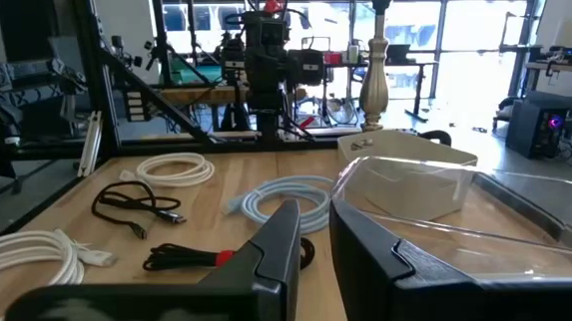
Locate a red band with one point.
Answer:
[225,256]

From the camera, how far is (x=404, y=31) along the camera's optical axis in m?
4.469

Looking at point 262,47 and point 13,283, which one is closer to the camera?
point 13,283

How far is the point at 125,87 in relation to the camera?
75.5 centimetres

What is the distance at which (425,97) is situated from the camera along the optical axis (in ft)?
15.490

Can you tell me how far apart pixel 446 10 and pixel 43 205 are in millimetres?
4996

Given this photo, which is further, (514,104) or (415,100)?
(415,100)

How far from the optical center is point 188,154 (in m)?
0.688

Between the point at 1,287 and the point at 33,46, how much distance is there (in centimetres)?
303.5

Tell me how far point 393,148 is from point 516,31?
189.63 inches

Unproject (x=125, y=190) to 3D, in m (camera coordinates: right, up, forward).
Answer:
(-0.282, -0.054, 0.573)

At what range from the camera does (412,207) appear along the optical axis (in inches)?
17.54

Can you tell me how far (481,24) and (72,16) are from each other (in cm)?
493.2

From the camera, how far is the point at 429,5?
4312mm

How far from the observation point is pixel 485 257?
0.380 meters

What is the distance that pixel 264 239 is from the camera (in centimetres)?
7.6

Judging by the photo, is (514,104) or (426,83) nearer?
(514,104)

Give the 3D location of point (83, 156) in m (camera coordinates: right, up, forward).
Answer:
(-0.410, 0.009, 0.660)
